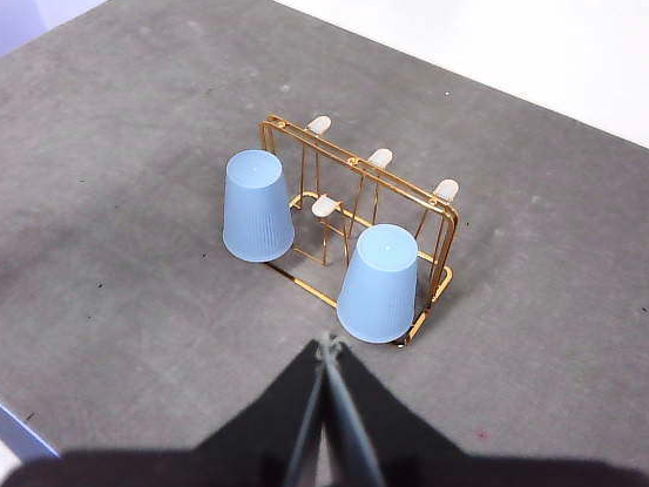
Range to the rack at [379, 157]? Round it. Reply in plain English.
The rack at [379, 157] sits about 22 inches away.
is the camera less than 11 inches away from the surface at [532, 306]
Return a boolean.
false
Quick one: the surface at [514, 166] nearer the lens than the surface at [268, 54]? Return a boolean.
true
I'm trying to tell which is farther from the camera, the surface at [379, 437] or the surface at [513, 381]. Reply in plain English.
I'd go with the surface at [513, 381].
